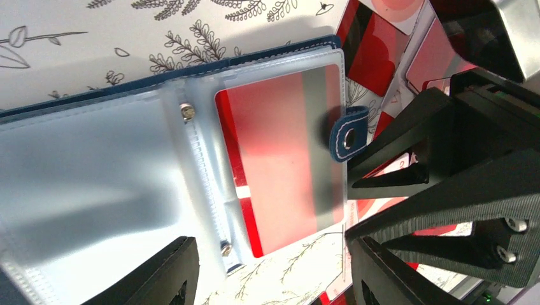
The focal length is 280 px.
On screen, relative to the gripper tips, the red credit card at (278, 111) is higher.
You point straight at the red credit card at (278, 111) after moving 0.0 inches right and 1.5 inches up.
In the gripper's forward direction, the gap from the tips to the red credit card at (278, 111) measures 1.5 inches.
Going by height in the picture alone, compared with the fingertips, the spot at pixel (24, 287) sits lower.
